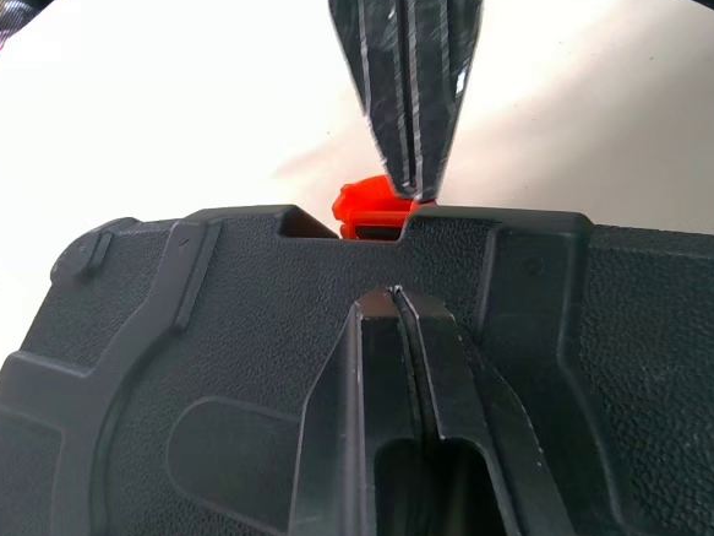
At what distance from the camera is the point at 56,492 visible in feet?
0.388

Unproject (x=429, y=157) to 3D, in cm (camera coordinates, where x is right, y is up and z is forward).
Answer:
(1.4, 2.1, 9.5)

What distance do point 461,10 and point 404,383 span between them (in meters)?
0.071

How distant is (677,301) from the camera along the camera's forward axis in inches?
3.49

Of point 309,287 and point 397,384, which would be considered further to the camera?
point 309,287

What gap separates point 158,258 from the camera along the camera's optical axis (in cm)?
14.3

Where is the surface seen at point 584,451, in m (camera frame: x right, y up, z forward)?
(0.039, -0.032, 0.082)

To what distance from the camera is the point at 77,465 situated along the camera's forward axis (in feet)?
0.391

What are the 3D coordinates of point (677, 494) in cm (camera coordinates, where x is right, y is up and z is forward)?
(5.1, -3.6, 7.6)

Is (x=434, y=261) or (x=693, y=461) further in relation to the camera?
(x=434, y=261)

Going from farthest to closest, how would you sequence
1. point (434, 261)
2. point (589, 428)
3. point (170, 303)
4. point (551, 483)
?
point (170, 303), point (434, 261), point (589, 428), point (551, 483)

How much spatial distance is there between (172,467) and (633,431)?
9.6cm

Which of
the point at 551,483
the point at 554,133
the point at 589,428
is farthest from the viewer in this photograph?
the point at 554,133

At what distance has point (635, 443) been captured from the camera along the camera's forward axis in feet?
0.265

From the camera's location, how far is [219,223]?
138 millimetres

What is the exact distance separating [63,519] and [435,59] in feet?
0.436

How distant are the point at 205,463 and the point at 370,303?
0.177 feet

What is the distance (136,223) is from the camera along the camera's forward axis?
161 mm

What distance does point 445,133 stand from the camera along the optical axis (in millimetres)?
94

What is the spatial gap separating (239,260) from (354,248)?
0.033m

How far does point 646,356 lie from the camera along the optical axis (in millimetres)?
86

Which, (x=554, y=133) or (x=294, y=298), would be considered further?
(x=554, y=133)
